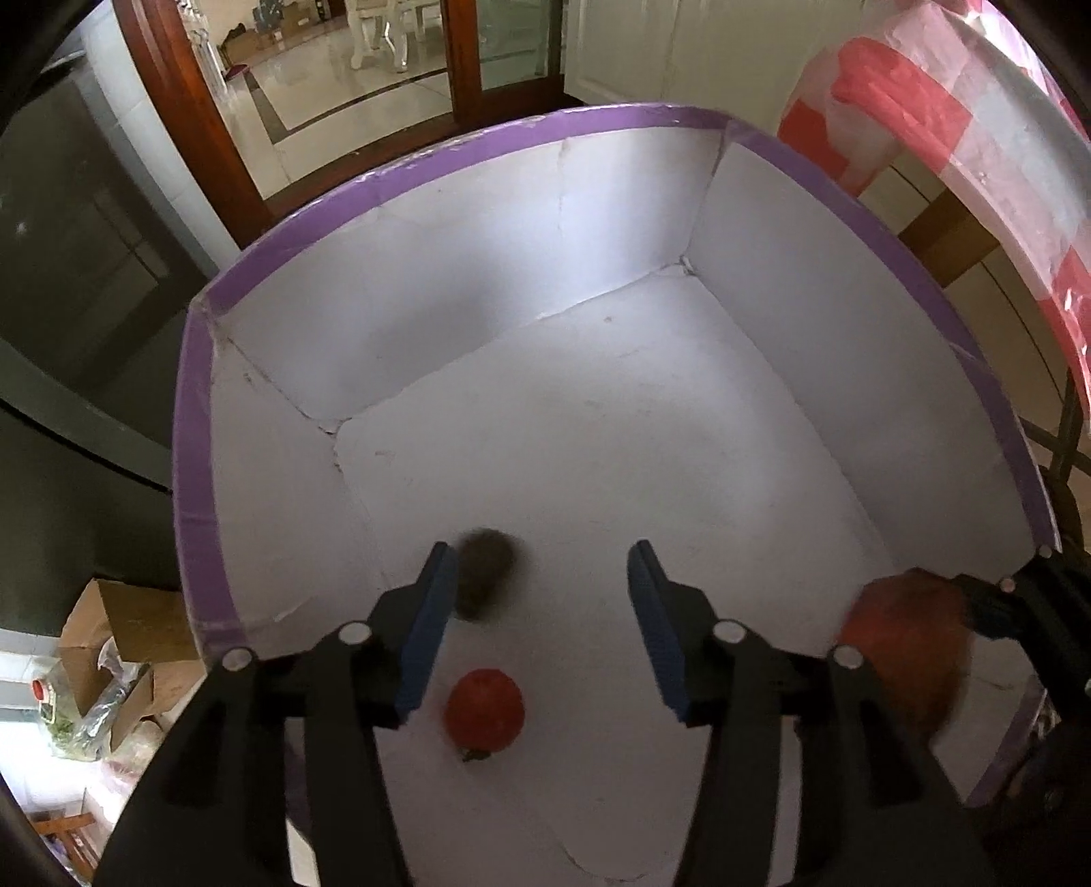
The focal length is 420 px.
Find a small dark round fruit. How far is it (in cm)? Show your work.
Pixel: (486, 573)
Edges: (488, 529), (488, 613)
Size in the image = 613 − 529 = 84 px
Physical size ≈ 3.8 cm
Depth = focal length × physical size / size in the image = 420 × 3.8 / 84 = 19.0 cm
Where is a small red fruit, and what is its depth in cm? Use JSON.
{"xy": [484, 710], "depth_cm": 13.9}
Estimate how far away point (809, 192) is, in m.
0.135
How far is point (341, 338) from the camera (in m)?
0.157
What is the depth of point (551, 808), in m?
0.142
